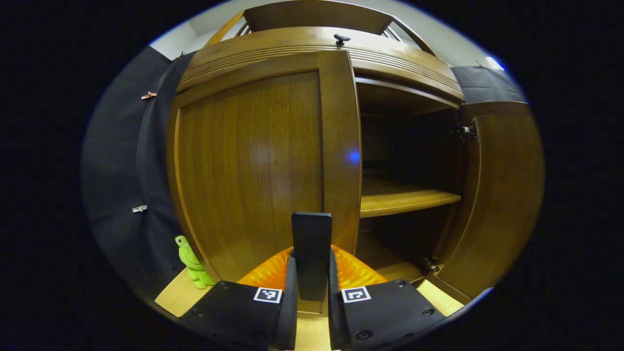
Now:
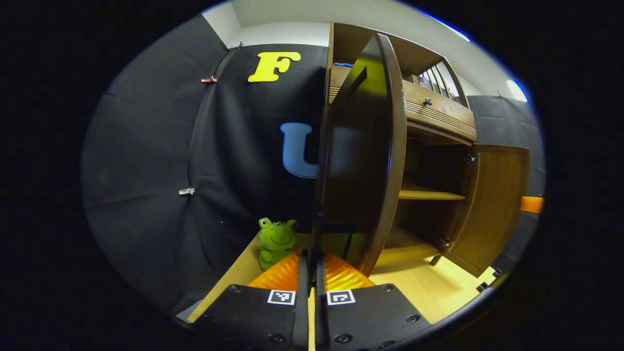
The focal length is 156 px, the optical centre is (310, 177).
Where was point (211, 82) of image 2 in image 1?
[150, 97]
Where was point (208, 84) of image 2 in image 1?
[148, 99]
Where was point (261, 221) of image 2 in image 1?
[177, 239]
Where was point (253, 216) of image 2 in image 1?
hidden
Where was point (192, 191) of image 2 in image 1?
[144, 208]
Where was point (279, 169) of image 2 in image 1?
hidden
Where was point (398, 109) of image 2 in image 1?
moved
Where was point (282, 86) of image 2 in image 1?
hidden
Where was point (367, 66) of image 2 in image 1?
moved
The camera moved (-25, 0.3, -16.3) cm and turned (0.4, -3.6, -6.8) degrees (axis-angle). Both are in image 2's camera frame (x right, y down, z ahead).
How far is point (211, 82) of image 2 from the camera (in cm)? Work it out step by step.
In image 1: (150, 97)
Lens distortion: too large to triangulate
Depth ≈ 59.8 cm
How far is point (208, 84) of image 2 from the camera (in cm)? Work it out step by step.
In image 1: (148, 99)
Lens distortion: too large to triangulate
Depth ≈ 59.5 cm
